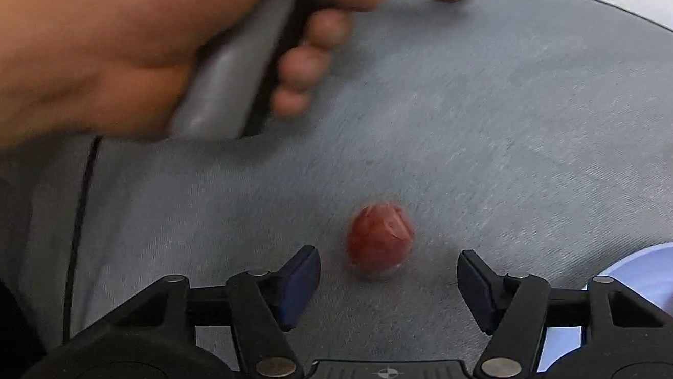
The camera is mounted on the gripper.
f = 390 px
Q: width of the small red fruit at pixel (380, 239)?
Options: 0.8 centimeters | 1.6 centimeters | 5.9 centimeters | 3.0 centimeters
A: 3.0 centimeters
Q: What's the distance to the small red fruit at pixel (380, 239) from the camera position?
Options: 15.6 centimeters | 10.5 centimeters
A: 15.6 centimeters
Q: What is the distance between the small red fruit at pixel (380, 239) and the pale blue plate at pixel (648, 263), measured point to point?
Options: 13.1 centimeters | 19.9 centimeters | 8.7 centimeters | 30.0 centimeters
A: 13.1 centimeters
